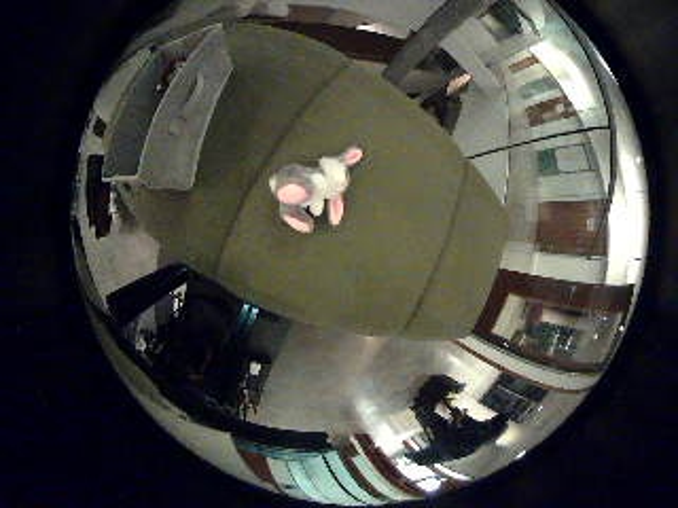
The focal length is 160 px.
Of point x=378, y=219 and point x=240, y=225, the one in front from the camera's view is point x=240, y=225.
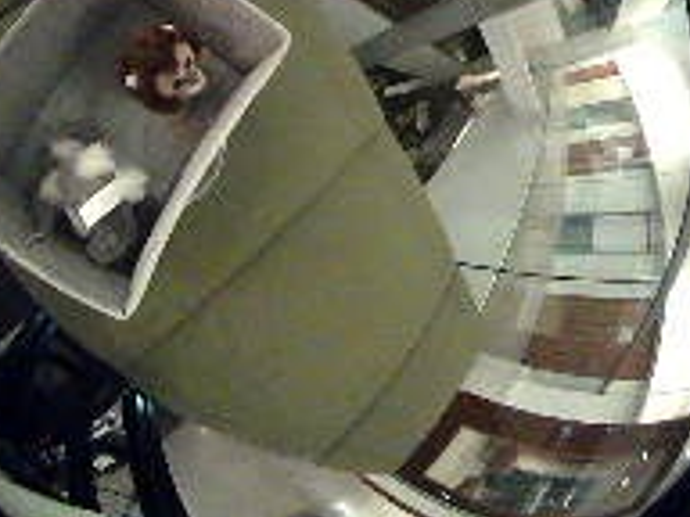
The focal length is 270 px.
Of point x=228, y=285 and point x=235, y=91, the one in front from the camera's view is point x=235, y=91.
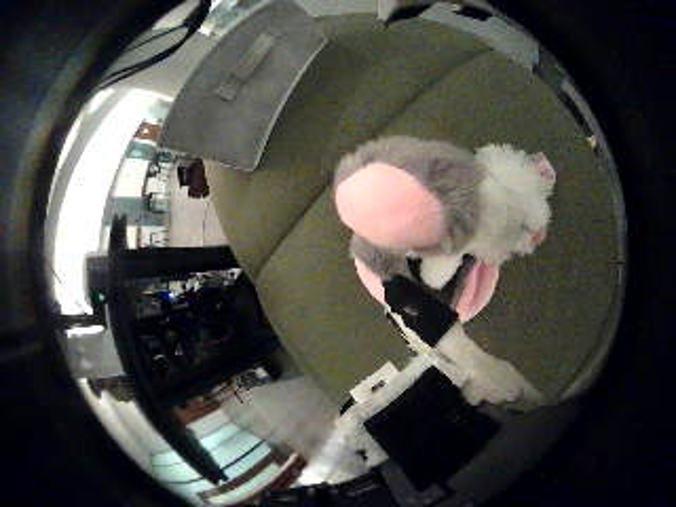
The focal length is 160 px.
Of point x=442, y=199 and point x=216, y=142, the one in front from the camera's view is point x=442, y=199.
